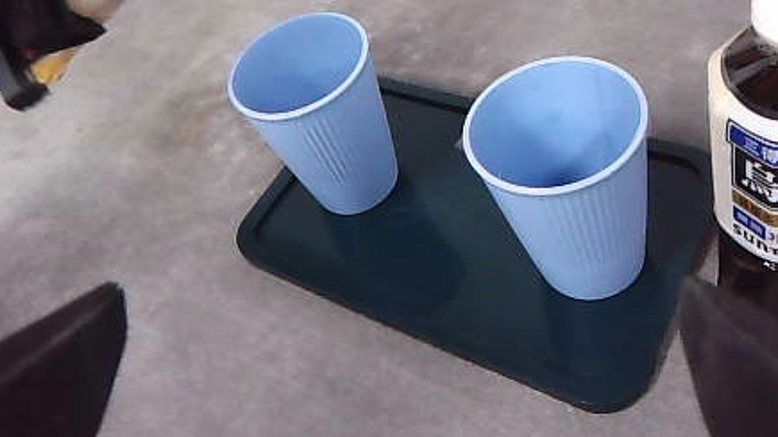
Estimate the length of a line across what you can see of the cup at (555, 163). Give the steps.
Physical size ≈ 11.8 cm
Opposite edges: (555, 58), (555, 289)
Size in pixels = 289 - 58 = 231 px
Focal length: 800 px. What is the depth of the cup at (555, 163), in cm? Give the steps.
Depth = focal length · physical size / size in pixels = 800 · 11.8 / 231 = 40.9 cm
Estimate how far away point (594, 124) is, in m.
0.401
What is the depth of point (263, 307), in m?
0.475
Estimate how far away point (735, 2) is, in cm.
52.7
